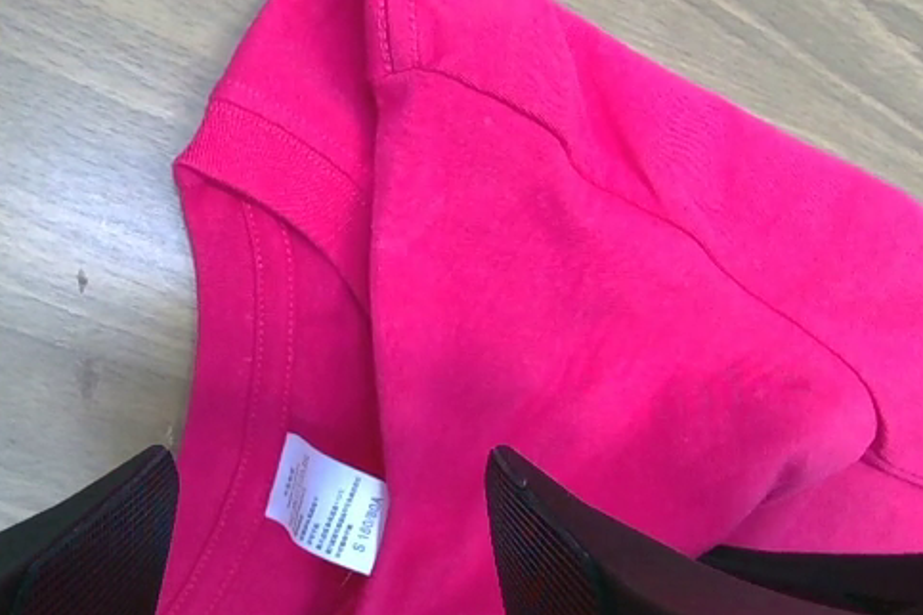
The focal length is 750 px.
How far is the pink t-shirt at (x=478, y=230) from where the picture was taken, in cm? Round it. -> 21 centimeters, roughly.
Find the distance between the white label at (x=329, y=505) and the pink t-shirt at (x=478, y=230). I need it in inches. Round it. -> The distance is about 3 inches.
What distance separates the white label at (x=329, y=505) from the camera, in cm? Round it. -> That's 19 centimeters.
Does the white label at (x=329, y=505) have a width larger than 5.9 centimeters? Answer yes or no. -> no
